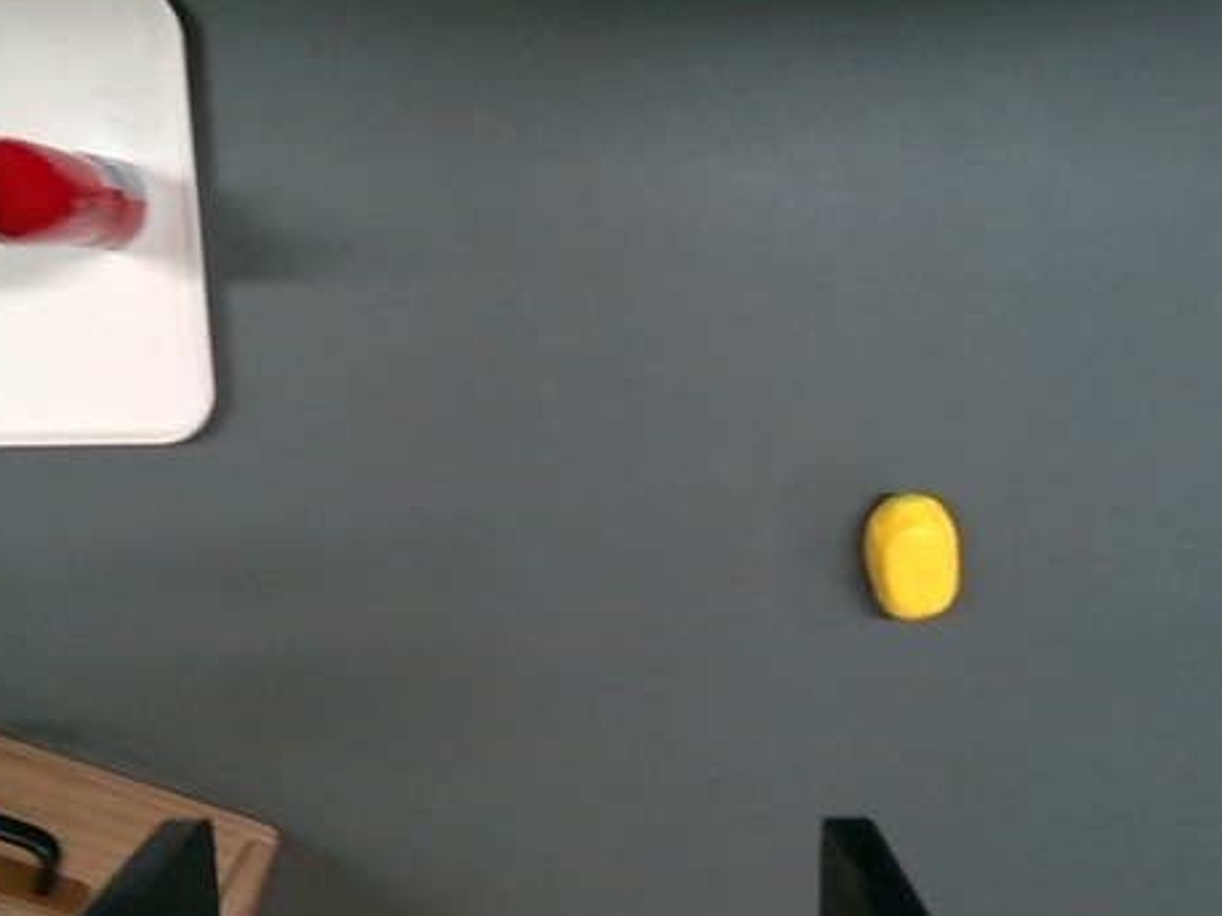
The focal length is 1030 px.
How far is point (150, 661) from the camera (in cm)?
66.3
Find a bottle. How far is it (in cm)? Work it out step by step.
Location: (11, 190)
Endpoints: (6, 241), (11, 140)
Apparent size = √((11 − 6)² + (241 − 140)²) = 101 px
Physical size ≈ 4.6 cm
Distance from the camera = focal length × physical size / apparent size = 1030 × 4.6 / 101 = 46.9 cm
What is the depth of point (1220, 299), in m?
0.625
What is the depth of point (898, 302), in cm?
62.2
